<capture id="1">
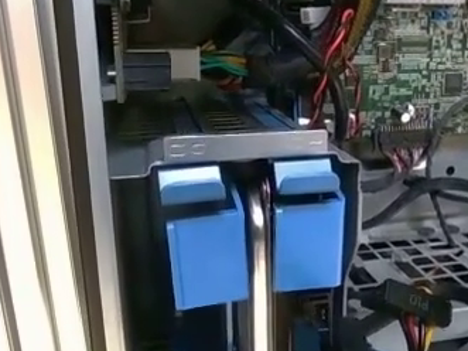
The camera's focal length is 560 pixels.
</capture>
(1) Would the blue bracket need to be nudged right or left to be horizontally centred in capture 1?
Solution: left
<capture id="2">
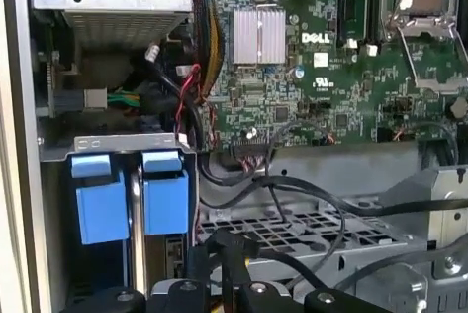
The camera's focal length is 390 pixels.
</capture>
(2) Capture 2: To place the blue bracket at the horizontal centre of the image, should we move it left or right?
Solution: right
